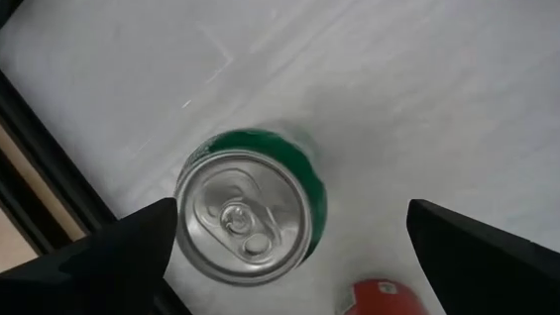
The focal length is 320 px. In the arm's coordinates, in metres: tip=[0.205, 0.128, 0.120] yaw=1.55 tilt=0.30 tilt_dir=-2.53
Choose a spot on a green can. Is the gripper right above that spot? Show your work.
Green can: pixel (242, 218)
Going straight down, the gripper lands at: (283, 209)
Offset right in the picture ≈ -0.015 m
Offset up in the picture ≈ -0.004 m
Picture right, in the arm's axes = (cos(yaw), sin(yaw)) = (cos(1.55), sin(1.55)) = (0.021, 1.000)
Picture up, in the arm's axes = (-sin(yaw), cos(yaw)) = (-1.000, 0.021)
Move = offset right × picture right + offset up × picture up = -0.015 × (0.021, 1.000) + (-0.004) × (-1.000, 0.021) = (0.004, -0.015) m
Target = tip + move = (0.205, 0.128) + (0.004, -0.015) = (0.209, 0.113) m
Length of the move = √(0.004² + (-0.015)²) = 0.016 m
Lined up (within 0.02 m)? 0.016 < 0.02, so yes
